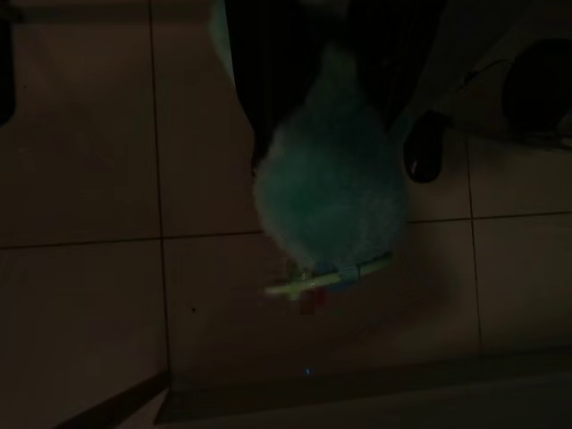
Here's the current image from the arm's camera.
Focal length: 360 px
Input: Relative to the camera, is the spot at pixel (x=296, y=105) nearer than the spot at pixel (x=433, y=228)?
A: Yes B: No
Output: A
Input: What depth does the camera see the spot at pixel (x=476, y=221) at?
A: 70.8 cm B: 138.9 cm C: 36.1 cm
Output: A
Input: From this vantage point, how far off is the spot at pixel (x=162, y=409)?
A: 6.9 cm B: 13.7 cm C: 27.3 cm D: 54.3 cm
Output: D
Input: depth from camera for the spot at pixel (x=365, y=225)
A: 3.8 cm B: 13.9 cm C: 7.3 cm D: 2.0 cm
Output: C
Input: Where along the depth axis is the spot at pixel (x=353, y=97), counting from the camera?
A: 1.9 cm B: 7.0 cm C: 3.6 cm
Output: B
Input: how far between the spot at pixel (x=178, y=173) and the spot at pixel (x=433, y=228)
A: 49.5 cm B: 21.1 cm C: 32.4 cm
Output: A
